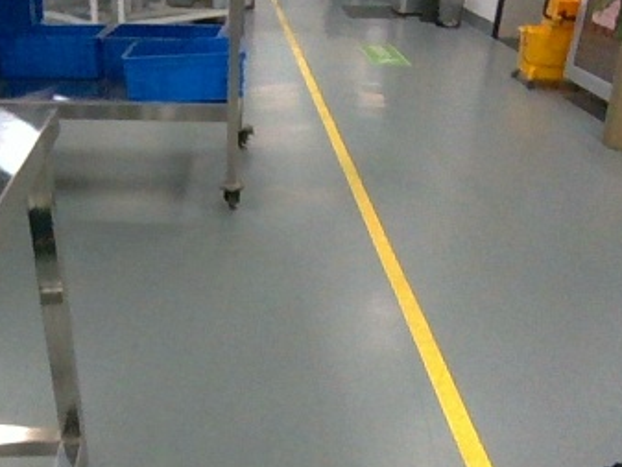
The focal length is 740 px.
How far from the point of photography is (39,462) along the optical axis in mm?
1475

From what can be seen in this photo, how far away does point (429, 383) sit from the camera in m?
1.868

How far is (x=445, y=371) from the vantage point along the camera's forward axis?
192.0 cm

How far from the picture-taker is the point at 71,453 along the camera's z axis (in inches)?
48.81

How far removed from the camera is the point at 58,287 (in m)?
1.131
